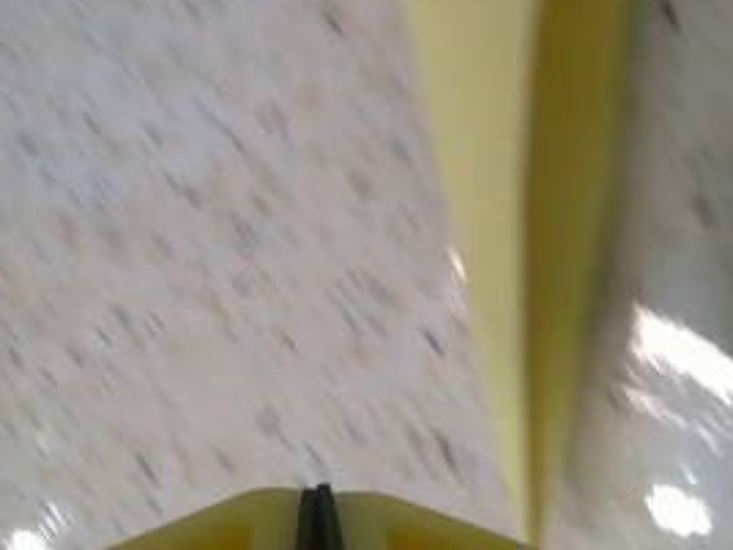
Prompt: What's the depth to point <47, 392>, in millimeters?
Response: 204 millimeters.

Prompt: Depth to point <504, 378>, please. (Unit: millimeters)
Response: 134 millimeters.

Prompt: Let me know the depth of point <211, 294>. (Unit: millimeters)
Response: 167 millimeters.

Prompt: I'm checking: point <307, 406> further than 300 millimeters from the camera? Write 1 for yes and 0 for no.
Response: 0

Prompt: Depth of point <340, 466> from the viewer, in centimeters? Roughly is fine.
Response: 16 centimeters.

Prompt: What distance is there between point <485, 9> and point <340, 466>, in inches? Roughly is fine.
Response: 3 inches.

